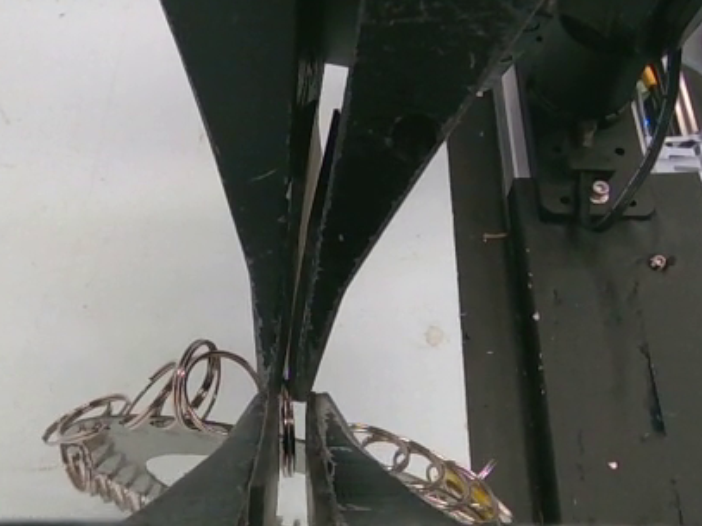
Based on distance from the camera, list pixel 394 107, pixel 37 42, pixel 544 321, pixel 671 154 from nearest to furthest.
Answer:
pixel 394 107 < pixel 544 321 < pixel 671 154 < pixel 37 42

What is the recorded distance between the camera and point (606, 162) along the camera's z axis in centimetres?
43.8

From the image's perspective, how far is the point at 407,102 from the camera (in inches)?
4.00

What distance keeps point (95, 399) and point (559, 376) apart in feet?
0.827

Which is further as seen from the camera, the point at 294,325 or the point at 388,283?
the point at 388,283

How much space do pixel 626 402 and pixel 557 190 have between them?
5.37 inches

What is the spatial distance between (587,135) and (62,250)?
0.335m

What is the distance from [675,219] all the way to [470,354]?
0.515 ft

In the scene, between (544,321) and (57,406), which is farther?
(544,321)

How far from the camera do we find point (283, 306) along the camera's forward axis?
0.455ft

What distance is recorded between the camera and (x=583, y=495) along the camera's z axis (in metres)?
0.337

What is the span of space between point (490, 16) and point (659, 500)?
32.0cm

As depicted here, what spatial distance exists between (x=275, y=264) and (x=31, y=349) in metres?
0.289

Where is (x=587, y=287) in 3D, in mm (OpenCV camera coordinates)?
(136, 15, 402)

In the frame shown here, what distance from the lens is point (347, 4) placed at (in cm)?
9.9

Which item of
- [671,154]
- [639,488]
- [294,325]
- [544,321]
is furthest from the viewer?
[671,154]

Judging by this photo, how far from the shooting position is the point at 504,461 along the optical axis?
35.1 centimetres

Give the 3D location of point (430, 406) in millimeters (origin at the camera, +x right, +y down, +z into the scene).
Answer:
(42, 77, 361)

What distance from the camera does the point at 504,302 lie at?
1.340 feet

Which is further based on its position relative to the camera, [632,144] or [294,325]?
[632,144]

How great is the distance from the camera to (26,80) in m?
0.469

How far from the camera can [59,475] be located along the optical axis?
32.6 centimetres

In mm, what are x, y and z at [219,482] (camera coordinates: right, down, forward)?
(-18, 31, 91)
